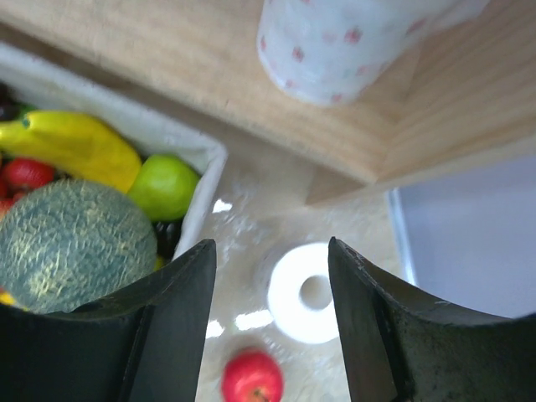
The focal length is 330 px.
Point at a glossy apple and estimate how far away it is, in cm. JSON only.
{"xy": [252, 378], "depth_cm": 37.9}
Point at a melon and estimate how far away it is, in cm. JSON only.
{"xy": [77, 242], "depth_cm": 22.8}
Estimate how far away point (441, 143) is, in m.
0.21
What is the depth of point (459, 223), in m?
0.43
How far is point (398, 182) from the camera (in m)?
0.25
